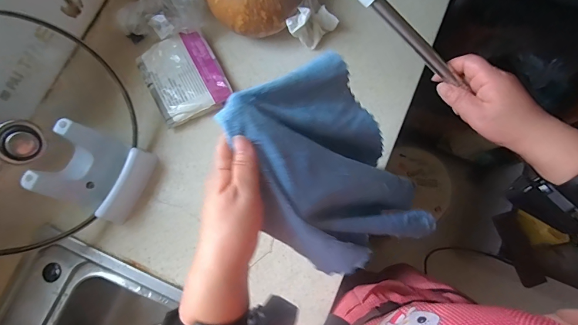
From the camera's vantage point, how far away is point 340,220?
354 millimetres

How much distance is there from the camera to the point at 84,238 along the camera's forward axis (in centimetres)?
57.8

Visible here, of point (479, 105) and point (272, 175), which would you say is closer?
point (272, 175)

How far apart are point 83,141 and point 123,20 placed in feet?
0.722

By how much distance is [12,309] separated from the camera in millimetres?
569

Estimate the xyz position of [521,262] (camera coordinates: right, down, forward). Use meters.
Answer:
(0.664, 0.285, 0.977)

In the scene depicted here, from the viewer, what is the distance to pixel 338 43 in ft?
2.152

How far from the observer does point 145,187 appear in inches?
23.82

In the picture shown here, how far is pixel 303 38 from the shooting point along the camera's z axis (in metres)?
0.620

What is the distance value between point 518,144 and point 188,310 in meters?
0.351

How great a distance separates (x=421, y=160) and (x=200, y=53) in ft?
2.597

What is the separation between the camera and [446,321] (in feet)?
0.941

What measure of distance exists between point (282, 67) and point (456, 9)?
1.154 ft

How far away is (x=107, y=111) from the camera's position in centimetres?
62.8

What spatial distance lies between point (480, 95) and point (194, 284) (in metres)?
0.336

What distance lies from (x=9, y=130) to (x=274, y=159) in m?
0.364

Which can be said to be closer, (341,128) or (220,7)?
(341,128)

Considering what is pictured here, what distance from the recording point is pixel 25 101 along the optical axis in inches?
20.91

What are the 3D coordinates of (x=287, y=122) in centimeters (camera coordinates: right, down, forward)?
(-0.2, -4.2, 36.1)

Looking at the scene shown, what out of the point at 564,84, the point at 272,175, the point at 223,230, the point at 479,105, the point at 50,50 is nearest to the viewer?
the point at 223,230

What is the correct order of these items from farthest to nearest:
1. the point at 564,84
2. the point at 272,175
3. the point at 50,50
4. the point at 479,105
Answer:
the point at 564,84, the point at 50,50, the point at 479,105, the point at 272,175

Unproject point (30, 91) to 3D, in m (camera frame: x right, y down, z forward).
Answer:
(-0.402, -0.111, 0.534)

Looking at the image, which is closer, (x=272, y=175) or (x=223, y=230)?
(x=223, y=230)
